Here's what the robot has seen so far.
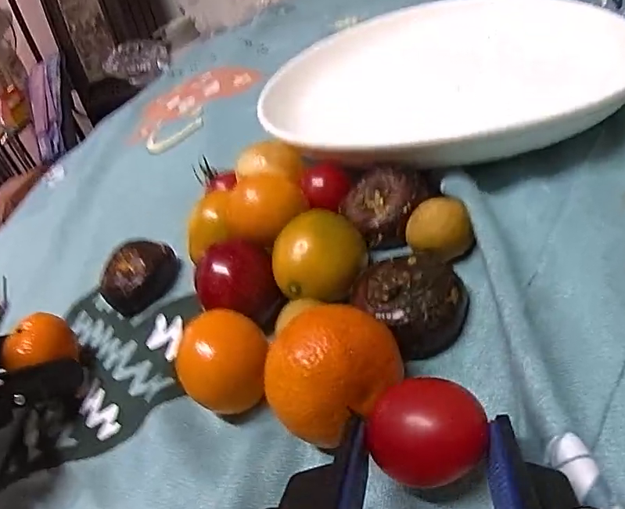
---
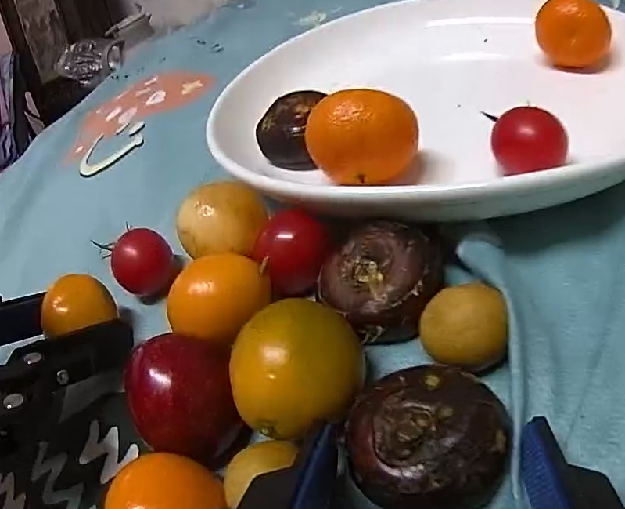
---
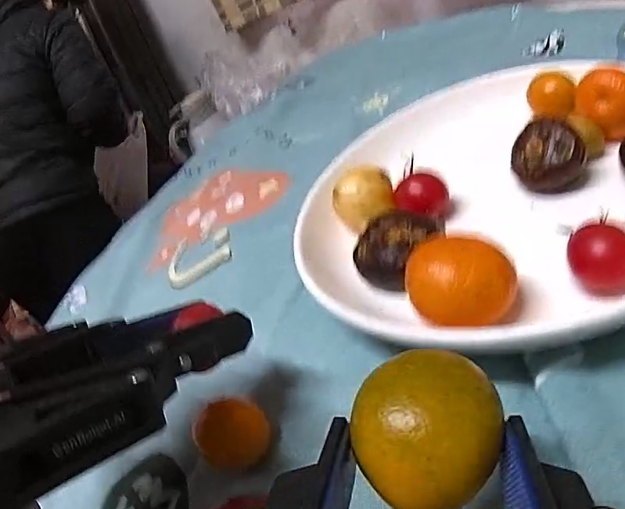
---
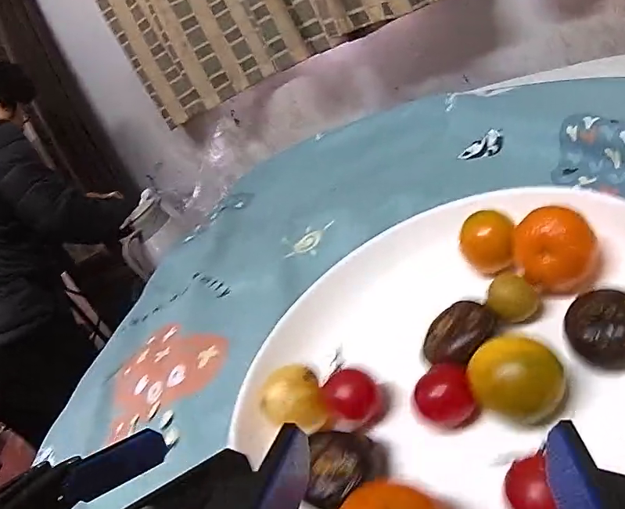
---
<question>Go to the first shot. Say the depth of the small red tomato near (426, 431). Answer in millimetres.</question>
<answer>107</answer>
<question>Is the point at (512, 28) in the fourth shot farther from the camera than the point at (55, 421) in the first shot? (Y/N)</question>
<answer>Y.</answer>
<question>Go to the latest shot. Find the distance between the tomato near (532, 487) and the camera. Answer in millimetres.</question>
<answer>137</answer>
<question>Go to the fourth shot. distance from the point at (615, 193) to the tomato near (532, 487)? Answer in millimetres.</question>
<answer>214</answer>
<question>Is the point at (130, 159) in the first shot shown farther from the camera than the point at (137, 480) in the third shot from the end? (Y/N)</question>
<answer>Y.</answer>
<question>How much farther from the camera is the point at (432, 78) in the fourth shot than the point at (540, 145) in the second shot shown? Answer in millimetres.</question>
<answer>887</answer>
